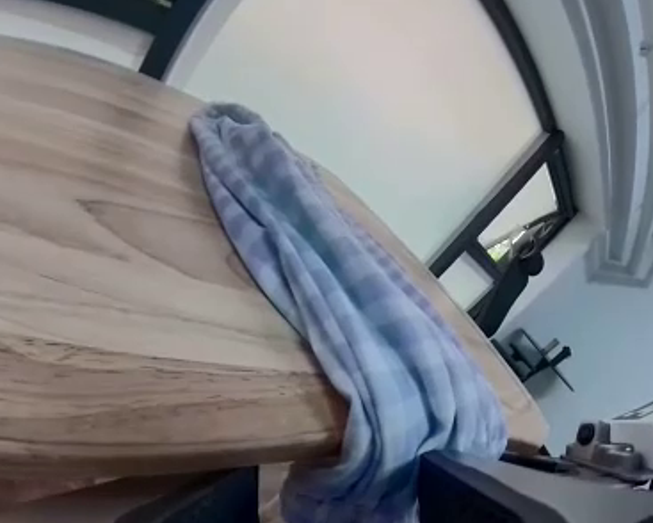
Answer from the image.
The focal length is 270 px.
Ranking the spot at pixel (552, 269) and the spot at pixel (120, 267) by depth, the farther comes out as the spot at pixel (552, 269).
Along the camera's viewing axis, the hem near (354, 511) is 6.7cm out.
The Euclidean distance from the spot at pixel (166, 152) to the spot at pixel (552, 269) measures 257.8cm.
